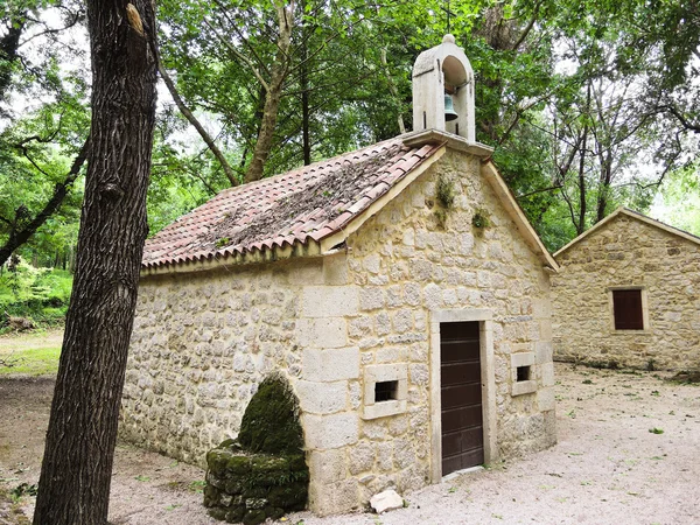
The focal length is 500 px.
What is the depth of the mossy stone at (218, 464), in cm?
470.7
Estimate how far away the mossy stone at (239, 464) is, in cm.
458.6
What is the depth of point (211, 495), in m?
4.73
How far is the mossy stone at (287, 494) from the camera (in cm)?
461.3
